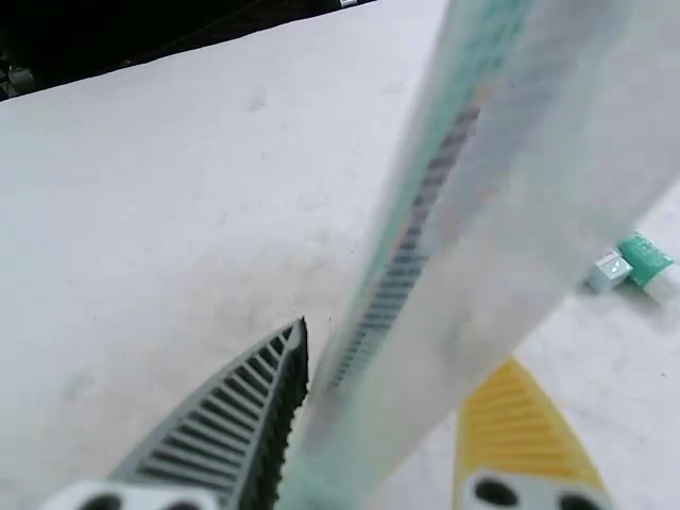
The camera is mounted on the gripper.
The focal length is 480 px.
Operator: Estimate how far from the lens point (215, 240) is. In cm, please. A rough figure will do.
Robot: 27
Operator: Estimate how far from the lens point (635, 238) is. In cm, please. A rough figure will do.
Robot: 23
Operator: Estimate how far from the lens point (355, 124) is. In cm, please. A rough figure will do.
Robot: 34
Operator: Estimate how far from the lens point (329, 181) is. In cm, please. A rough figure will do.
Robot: 30
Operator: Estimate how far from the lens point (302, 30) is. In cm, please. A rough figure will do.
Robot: 42
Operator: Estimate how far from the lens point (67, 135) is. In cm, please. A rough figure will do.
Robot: 35
